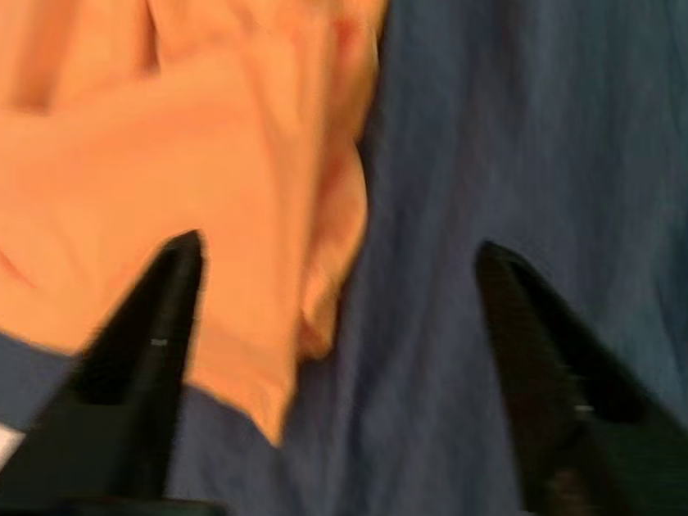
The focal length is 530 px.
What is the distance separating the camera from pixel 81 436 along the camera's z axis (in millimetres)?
67

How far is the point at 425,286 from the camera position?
0.182m

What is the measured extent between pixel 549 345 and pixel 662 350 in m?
0.084

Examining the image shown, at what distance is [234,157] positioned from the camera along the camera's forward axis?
18.8 centimetres

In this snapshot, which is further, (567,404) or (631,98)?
(631,98)

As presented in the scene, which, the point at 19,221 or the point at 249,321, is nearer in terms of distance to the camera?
the point at 249,321

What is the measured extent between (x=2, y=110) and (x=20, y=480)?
234 millimetres

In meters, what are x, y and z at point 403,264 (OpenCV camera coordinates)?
(0.020, 0.002, 0.183)

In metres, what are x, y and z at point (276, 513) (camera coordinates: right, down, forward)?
(-0.027, 0.102, 0.205)

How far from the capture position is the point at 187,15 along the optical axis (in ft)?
0.655

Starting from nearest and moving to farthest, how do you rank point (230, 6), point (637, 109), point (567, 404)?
point (567, 404)
point (637, 109)
point (230, 6)

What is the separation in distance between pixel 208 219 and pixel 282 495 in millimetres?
112

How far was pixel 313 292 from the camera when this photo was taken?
0.174 metres

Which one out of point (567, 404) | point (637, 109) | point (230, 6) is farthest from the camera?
point (230, 6)

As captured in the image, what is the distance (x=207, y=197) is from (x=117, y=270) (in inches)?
2.05

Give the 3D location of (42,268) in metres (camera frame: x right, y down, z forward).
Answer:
(-0.137, 0.005, 0.226)

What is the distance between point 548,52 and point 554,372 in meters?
0.111

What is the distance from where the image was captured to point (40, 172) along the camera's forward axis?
22.8cm

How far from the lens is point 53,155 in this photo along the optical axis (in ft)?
0.739

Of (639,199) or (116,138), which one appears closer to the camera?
(639,199)

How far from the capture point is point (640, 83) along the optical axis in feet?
0.519

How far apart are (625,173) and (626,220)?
0.014 m

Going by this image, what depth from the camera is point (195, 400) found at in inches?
8.55
